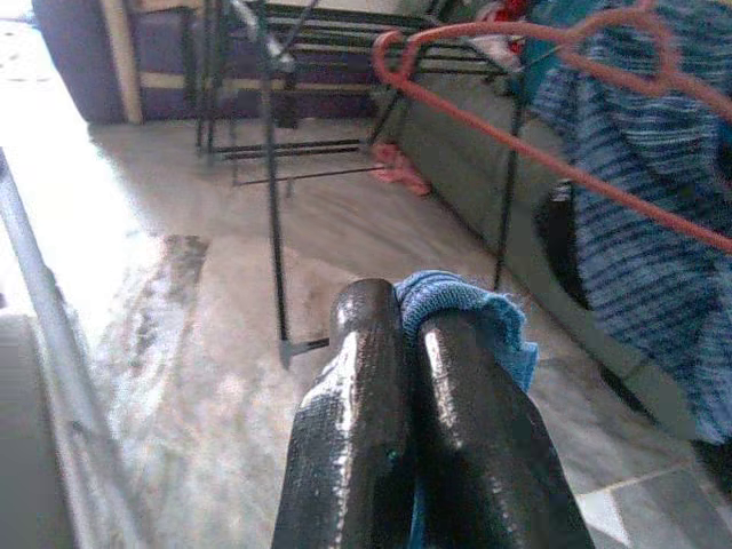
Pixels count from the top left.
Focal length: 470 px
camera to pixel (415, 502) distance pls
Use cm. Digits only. 6.2
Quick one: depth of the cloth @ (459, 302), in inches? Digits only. 3.3
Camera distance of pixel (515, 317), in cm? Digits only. 8.9
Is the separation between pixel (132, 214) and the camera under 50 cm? No.
